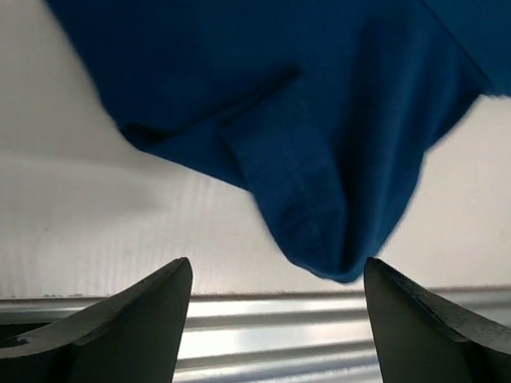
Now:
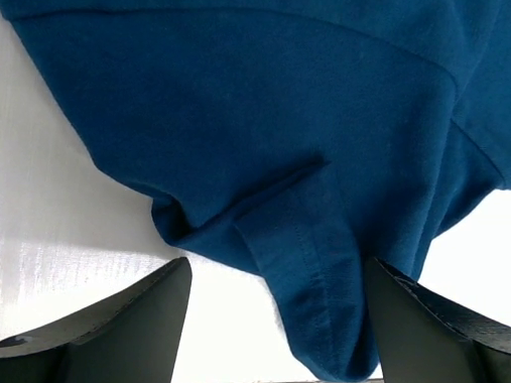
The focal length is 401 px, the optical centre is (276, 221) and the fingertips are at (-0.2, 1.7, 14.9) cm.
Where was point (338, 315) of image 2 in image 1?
[324, 221]
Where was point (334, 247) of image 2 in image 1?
[312, 156]
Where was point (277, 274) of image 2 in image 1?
[261, 187]
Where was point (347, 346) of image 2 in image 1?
[336, 246]
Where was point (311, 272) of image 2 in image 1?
[294, 183]
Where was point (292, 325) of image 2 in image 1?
[282, 238]
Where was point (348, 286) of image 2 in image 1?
[330, 193]
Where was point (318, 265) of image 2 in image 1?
[300, 175]
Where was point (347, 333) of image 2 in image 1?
[334, 234]
